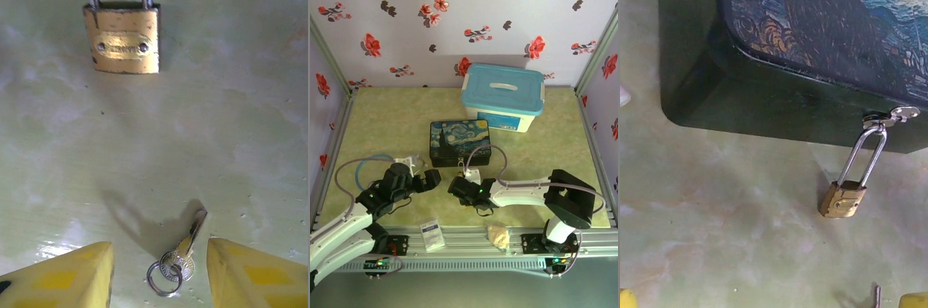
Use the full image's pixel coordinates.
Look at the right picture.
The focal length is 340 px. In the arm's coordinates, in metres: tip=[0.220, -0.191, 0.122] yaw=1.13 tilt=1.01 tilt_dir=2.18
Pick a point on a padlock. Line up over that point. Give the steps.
Padlock: pixel (843, 200)
Where the gripper would land: (678, 285)
Error right in the picture ≈ 0.102 m
Error up in the picture ≈ 0.059 m
Picture right, in the arm's axes = (cos(yaw), sin(yaw)) = (cos(1.13), sin(1.13)) = (0.427, 0.904)
Picture up, in the arm's axes = (-sin(yaw), cos(yaw)) = (-0.904, 0.427)
Move = error right * picture right + error up * picture up = 0.102 * (0.427, 0.904) + 0.059 * (-0.904, 0.427) = (-0.010, 0.117) m
Goal = tip + move = (0.220, -0.191) + (-0.010, 0.117) = (0.210, -0.074) m
Distance to move = sqrt((-0.010)^2 + 0.117^2) = 0.117 m
Lined up before moving (within 0.02 m)? 0.117 >= 0.02, so no
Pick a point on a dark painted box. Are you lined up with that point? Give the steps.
Dark painted box: pixel (852, 27)
Where the gripper would land: (678, 285)
Error right in the picture ≈ 0.043 m
Error up in the picture ≈ 0.129 m
Picture right, in the arm's axes = (cos(yaw), sin(yaw)) = (cos(1.13), sin(1.13)) = (0.427, 0.904)
Picture up, in the arm's axes = (-sin(yaw), cos(yaw)) = (-0.904, 0.427)
Move = error right * picture right + error up * picture up = 0.043 * (0.427, 0.904) + 0.129 * (-0.904, 0.427) = (-0.098, 0.094) m
Goal = tip + move = (0.220, -0.191) + (-0.098, 0.094) = (0.122, -0.097) m
Distance to move = sqrt((-0.098)^2 + 0.094^2) = 0.136 m
Lined up (within 0.02 m)? 0.136 >= 0.02, so no
